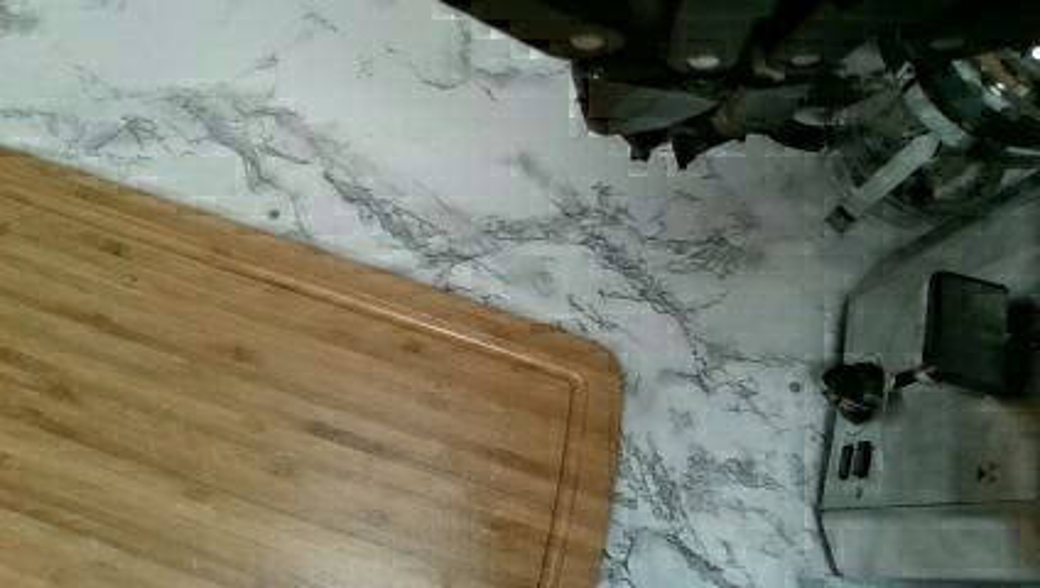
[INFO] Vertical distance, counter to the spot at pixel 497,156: 0.0 centimetres
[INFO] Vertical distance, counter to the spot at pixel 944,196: 5.6 centimetres
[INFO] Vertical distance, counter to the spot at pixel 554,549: 1.8 centimetres
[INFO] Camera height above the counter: 38.6 centimetres
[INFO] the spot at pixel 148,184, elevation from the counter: 0.0 centimetres
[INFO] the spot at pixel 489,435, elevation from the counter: 1.8 centimetres
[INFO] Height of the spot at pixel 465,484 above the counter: 1.8 centimetres
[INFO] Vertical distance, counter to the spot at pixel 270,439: 1.9 centimetres
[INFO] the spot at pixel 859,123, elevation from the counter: 4.9 centimetres
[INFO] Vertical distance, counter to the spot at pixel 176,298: 1.9 centimetres
